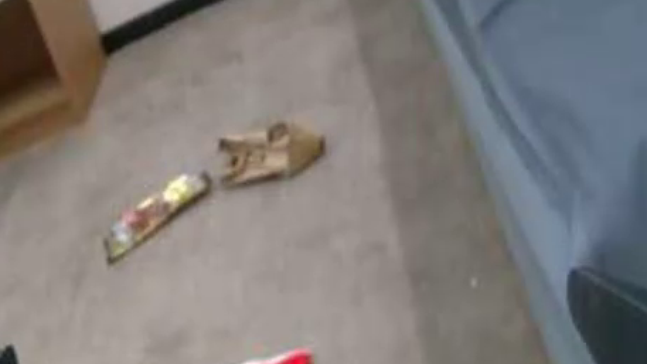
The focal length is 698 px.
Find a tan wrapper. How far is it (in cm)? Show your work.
Position in the image: (269, 153)
Endpoints: (223, 161), (324, 141)
Size in pixels = √((324 − 223)² + (161 − 141)²) = 103 px
Real size ≈ 17.3 cm
Distance = focal length × real size / size in pixels = 698 × 17.3 / 103 = 117.2 cm
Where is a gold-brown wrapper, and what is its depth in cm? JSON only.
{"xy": [155, 214], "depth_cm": 120.3}
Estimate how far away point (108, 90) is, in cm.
175.0
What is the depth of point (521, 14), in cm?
54.1
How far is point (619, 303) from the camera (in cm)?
11.7
